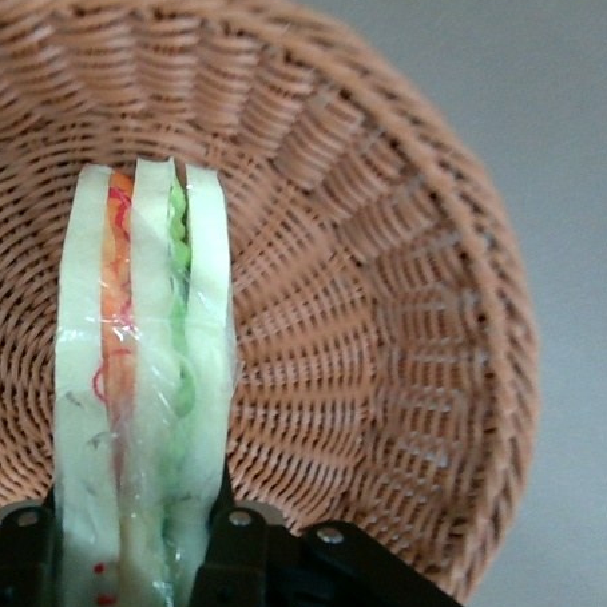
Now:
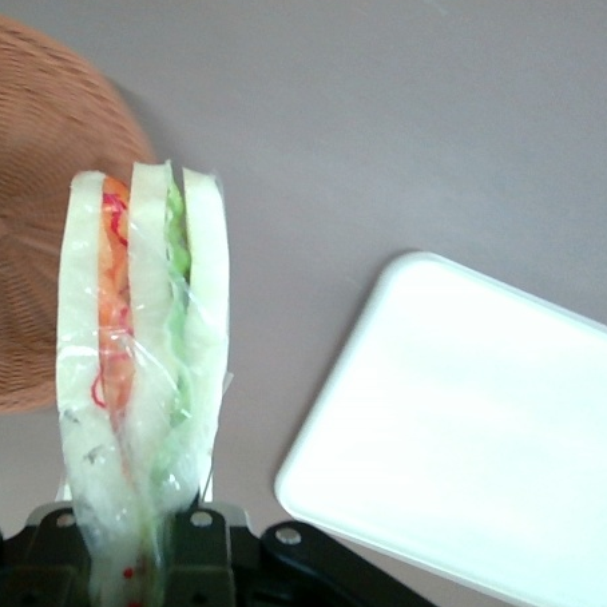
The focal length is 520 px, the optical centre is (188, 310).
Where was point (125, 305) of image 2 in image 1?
moved
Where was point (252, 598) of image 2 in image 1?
on the gripper
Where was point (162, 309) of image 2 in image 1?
moved
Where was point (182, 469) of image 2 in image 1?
moved
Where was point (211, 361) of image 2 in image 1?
moved
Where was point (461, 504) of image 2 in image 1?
out of view
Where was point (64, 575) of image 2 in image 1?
on the gripper
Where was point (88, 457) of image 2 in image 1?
moved
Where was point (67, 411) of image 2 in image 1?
moved
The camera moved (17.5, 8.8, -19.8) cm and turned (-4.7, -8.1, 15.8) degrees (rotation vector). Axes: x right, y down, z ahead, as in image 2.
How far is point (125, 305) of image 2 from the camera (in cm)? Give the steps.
Match in image 1: it moved, so can't triangulate
Estimated depth ≈ 12.9 cm
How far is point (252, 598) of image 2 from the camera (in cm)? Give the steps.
Match in image 1: it moves with the camera, so can't triangulate
Estimated depth ≈ 10.6 cm
